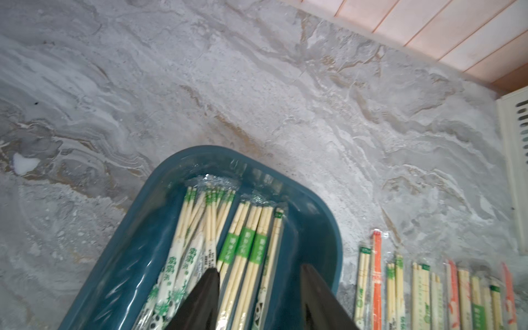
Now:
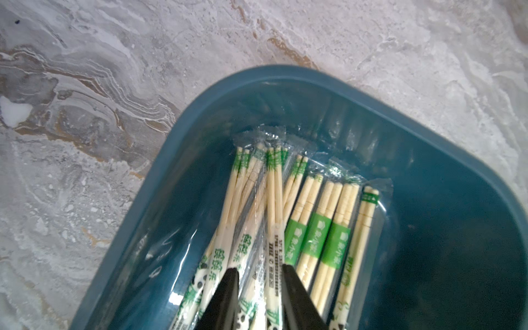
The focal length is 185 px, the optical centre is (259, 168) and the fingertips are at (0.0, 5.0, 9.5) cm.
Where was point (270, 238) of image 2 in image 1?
[206, 252]
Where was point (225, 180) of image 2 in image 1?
[180, 208]
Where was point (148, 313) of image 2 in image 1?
[119, 310]
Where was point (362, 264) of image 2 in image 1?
[273, 259]
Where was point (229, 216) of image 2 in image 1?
[181, 233]
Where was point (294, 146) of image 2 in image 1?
[229, 183]
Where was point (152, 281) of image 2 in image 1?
[124, 284]
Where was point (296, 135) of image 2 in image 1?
[230, 177]
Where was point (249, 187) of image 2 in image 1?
[196, 212]
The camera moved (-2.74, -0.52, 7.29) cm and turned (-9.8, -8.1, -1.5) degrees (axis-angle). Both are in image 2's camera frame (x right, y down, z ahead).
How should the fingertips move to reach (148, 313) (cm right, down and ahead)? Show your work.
In image 1: (119, 310)
Lens distortion: small
Without the rotation = (119, 310) rotated by (9.8, 8.1, 1.5) degrees = (165, 253)
Parallax in y = 253 - 313 = -60 px
Pixels from centre = 253 - 168 = 85 px
Depth = (focal length * move down - pixels from centre * move ahead) / parallax = (185 * (-0.52) - 85 * 7.29) / (-60) = (-96.2 - 619.65) / (-60) = -715.85 / (-60) = 11.9 cm
Right of the camera ~ -7.2 cm
Down from the camera ~ 8.7 cm
Offset = (right, down, depth) - fingertips = (-7.2, 8.7, 11.9) - (0.0, 5.0, 9.5) = (-7.2, 3.7, 2.4) cm
Would the fingertips close on that exact spot? no
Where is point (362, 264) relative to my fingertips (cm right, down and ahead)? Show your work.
In image 1: (273, 259)
Lens distortion: small
Without the rotation = (273, 259) rotated by (9.8, 8.1, 1.5) degrees = (296, 224)
Parallax in x = 296 - 362 = -66 px
Pixels from centre = 296 - 259 = 37 px
Depth = (focal length * move right - pixels from centre * move ahead) / parallax = (185 * (-2.74) - 37 * 7.29) / (-66) = (-506.9 - 269.73) / (-66) = -776.63 / (-66) = 11.8 cm
Right of the camera ~ 6.6 cm
Down from the camera ~ 5.7 cm
Offset = (right, down, depth) - fingertips = (6.6, 5.7, 11.8) - (0.0, 5.0, 9.5) = (6.6, 0.7, 2.3) cm
Would the fingertips close on that exact spot? no
